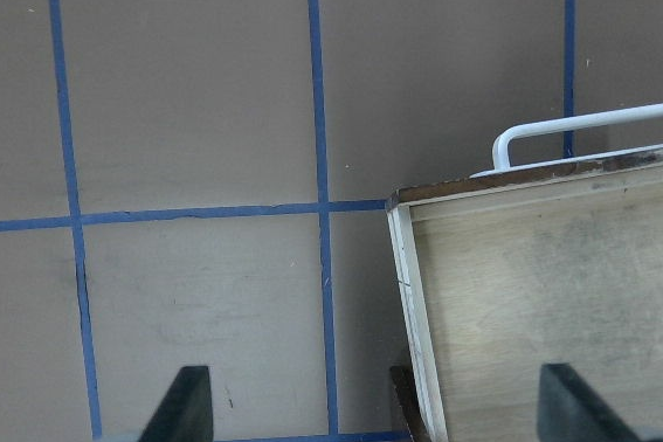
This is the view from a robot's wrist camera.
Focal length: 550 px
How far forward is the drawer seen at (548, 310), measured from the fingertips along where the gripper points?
26.3 cm

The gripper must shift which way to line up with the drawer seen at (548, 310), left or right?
Right

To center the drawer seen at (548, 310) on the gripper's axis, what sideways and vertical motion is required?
Right: 15.0 cm, down: 7.4 cm

